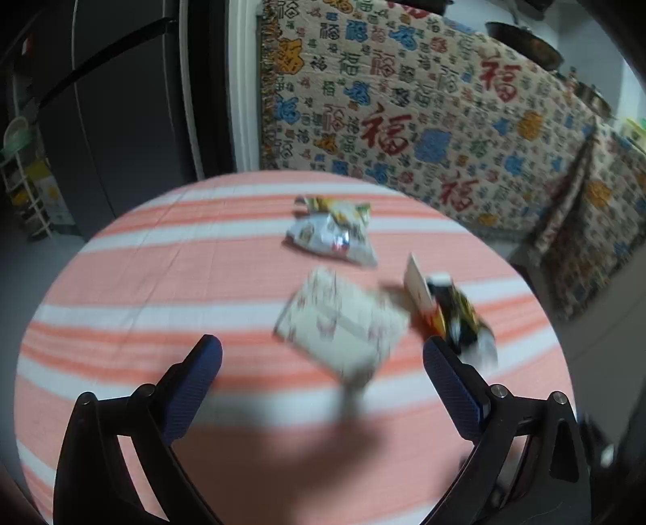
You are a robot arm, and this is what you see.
- How far back from the lens is pixel <345, 143>? Round it.
- 55 cm from the camera.
- Is the distance from the camera to pixel <118, 313> smaller than the distance from the camera to pixel <248, 417>? Write 1 for yes and 0 for no.
- 0
- How far into the scene is pixel <333, 473>, counting from the camera? Round it.
- 12 cm or so.
- Which is nearer in depth, pixel <322, 304> or pixel <452, 143>?
- Pixel <322, 304> is in front.
- If you measured straight from pixel <118, 313> to pixel <403, 395> with a ruler, what would you get? Round it.
- 26 cm or so.
